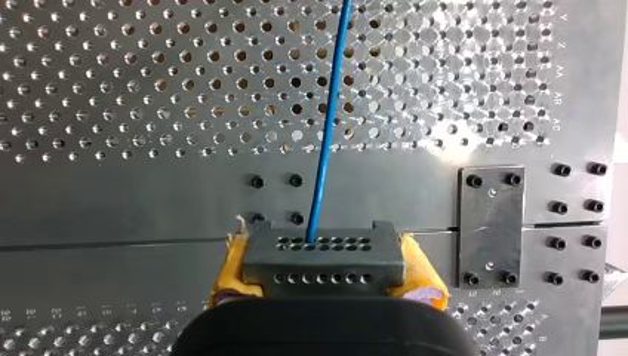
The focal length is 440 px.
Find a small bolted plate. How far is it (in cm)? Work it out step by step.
Location: (490, 186)
Edge pixels: (490, 166), (490, 287)
Size in the image = 287 - 166 = 121 px
Real size ≈ 9.8 cm
Depth = focal length × real size / size in the image = 440 × 9.8 / 121 = 35.6 cm
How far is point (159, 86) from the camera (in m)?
0.34
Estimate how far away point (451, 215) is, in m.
0.36
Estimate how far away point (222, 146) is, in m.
0.34
